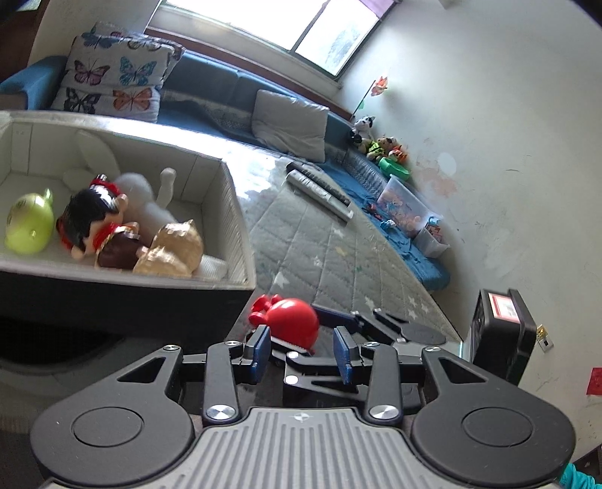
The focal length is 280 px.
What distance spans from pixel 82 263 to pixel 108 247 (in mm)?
48

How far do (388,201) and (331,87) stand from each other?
1.61 meters

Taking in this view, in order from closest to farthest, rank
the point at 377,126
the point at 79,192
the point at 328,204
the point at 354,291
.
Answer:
the point at 79,192 → the point at 354,291 → the point at 328,204 → the point at 377,126

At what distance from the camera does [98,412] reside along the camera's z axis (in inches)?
1.94

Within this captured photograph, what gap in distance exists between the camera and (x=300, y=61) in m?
2.14

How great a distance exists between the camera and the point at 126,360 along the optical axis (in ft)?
0.52

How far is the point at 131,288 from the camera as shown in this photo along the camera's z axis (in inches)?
5.18

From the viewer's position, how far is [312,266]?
1.204ft

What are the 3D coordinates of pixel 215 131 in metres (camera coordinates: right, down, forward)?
(-0.504, -0.764, 1.407)

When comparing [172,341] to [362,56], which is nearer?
[172,341]

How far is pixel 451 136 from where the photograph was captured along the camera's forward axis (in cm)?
173.2

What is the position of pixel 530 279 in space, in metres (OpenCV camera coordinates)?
(1.442, 0.090, 1.346)

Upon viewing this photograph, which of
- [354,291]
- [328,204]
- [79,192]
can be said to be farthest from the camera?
[328,204]

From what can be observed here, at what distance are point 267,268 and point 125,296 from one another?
0.19 meters

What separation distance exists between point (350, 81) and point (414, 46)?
2.642 ft

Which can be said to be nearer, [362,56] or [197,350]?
[197,350]

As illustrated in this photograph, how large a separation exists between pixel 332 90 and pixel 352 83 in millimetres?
228

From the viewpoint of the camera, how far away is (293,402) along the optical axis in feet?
0.49

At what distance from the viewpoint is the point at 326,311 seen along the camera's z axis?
25.4cm

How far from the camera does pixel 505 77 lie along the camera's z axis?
130.7 cm

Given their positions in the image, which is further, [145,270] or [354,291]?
[354,291]

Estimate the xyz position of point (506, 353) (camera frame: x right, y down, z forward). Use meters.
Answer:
(0.119, 0.052, 0.126)

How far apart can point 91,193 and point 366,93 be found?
268.1 cm
